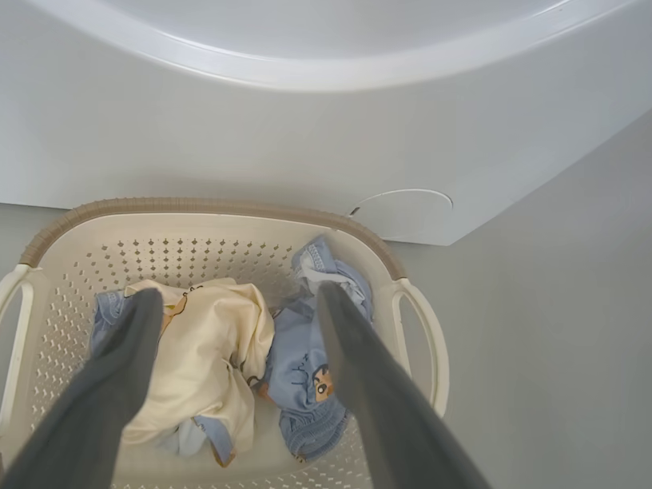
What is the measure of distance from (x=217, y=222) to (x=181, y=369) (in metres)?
0.101

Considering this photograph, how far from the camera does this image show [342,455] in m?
0.314

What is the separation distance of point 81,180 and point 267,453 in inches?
9.95

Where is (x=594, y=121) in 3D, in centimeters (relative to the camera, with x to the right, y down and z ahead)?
(16.2, -7.6, 26.6)

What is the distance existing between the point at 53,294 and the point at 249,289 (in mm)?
131

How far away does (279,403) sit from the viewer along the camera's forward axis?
0.287m

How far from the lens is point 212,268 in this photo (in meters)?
0.302

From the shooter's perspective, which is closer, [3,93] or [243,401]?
[3,93]

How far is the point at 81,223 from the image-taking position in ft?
0.737

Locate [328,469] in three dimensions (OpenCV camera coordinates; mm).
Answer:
(1, 168, 308)

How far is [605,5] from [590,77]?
0.041 metres

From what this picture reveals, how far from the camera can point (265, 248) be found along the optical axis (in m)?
0.300

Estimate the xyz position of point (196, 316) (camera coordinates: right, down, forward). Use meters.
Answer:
(-0.083, 0.047, 0.248)

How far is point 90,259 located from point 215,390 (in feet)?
0.396

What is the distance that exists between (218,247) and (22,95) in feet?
0.517

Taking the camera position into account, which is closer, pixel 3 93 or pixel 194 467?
pixel 3 93

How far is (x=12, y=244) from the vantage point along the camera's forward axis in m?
0.293

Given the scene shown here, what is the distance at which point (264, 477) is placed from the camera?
0.303 metres

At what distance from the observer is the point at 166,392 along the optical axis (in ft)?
0.726

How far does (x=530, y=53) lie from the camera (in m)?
0.217

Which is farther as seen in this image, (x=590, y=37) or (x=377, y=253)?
(x=377, y=253)
